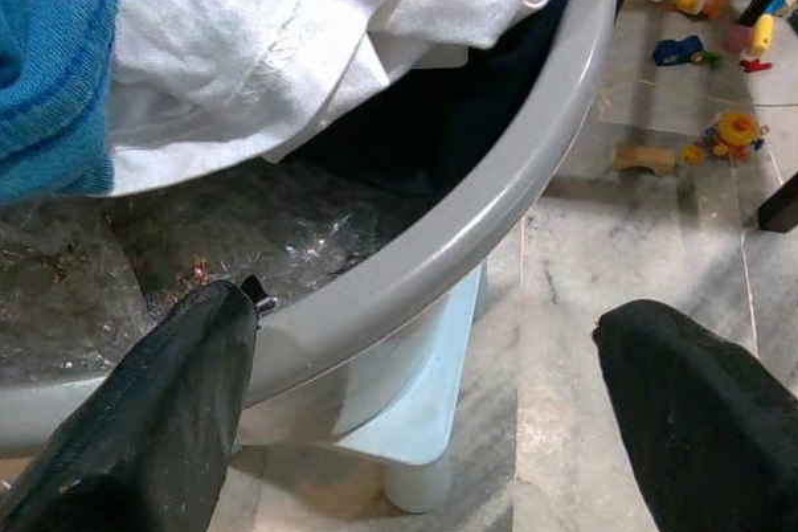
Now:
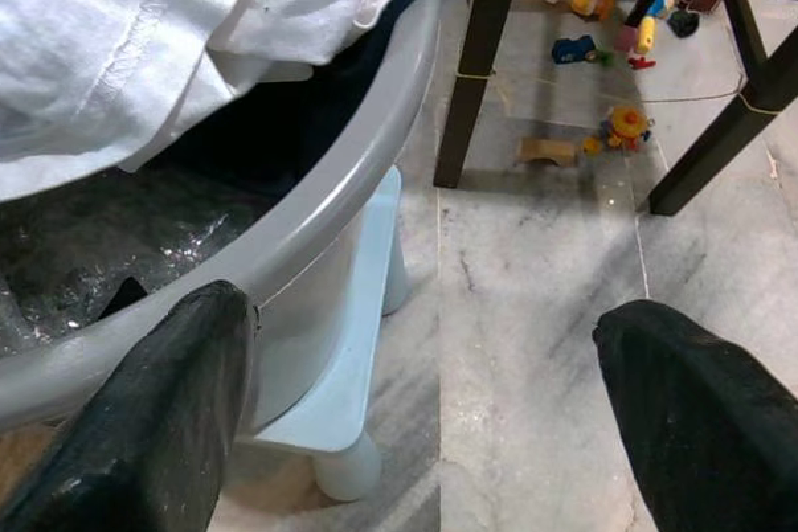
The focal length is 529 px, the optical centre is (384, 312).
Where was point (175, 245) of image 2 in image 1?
[297, 243]
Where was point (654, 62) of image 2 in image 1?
[770, 65]
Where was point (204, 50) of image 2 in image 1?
[365, 30]
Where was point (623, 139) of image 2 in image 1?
[731, 148]
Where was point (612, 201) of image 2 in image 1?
[714, 215]
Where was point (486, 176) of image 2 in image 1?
[574, 183]
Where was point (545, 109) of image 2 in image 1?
[643, 114]
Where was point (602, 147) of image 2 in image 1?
[706, 156]
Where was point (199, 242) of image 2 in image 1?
[321, 242]
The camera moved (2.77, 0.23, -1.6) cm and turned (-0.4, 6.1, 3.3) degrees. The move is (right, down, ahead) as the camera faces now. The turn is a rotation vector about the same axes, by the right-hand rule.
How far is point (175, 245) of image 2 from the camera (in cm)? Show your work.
Same point in image 1: (297, 243)
Lens distortion: small
Corrected for the turn = (297, 243) rotated by (0.4, -6.1, -3.3) degrees = (234, 244)
Disparity in x = 234 - 175 = 59 px
Pixels from centre = 234 - 384 = -150 px
Depth = (focal length * move right - pixels from centre * move ahead) / disparity = (529 * 2.77 - (-150) * (-1.6)) / 59 = (1465.33 - 240) / 59 = 1225.33 / 59 = 20.8 cm
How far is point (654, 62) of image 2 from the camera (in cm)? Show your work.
Same point in image 1: (770, 65)
Lens distortion: small
Corrected for the turn = (770, 65) rotated by (0.4, -6.1, -3.3) degrees = (677, 58)
Disparity in x = 677 - 654 = 23 px
Pixels from centre = 677 - 384 = 293 px
Depth = (focal length * move right - pixels from centre * move ahead) / disparity = (529 * 2.77 - 293 * (-1.6)) / 23 = (1465.33 - (-468.8)) / 23 = 1934.13 / 23 = 84.1 cm
